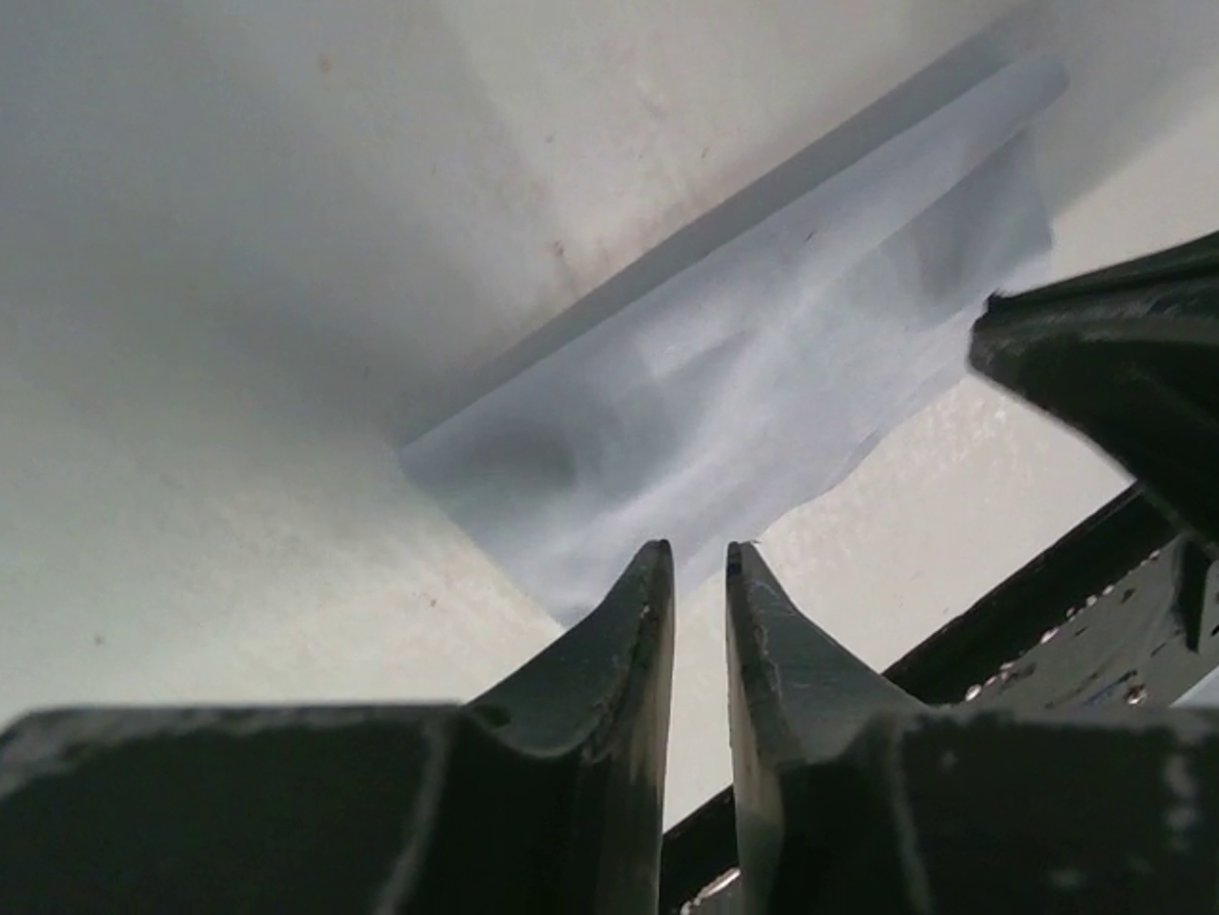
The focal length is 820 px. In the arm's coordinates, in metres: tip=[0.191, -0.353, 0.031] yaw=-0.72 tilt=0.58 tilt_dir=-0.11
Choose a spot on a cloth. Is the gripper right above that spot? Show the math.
Cloth: pixel (705, 410)
Going straight down, the gripper lands at: (648, 498)
Gap right in the image: about 0.013 m
Gap up in the image: about 0.017 m
Image right, in the arm's axes = (cos(yaw), sin(yaw)) = (cos(-0.72), sin(-0.72)) = (0.752, -0.659)
Image up, in the arm's axes = (-sin(yaw), cos(yaw)) = (0.659, 0.752)
Move = gap right * image right + gap up * image up = 0.013 * (0.752, -0.659) + 0.017 * (0.659, 0.752) = (0.021, 0.004) m
New position = tip + move = (0.191, -0.353) + (0.021, 0.004) = (0.212, -0.349) m
Distance to move = sqrt(0.021^2 + 0.004^2) = 0.021 m
Lined up (within 0.02 m)? 0.021 >= 0.02, so no
